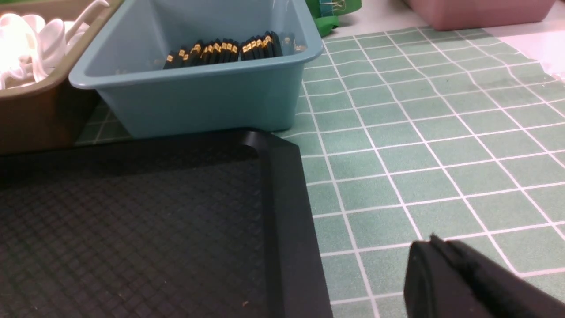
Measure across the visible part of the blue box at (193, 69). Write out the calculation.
True size ≈ 20.8 cm
Edges: (73, 69), (303, 69)
Size in pixels = 303 − 73 = 230 px
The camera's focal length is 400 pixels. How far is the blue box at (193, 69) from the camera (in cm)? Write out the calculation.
Distance = focal length × true size / size in pixels = 400 × 20.8 / 230 = 36.2 cm
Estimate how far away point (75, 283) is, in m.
0.28
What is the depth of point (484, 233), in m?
0.28
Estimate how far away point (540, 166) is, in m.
0.32
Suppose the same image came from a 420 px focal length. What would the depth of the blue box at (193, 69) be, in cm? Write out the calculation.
Distance = focal length × true size / size in pixels = 420 × 20.8 / 230 = 38.0 cm
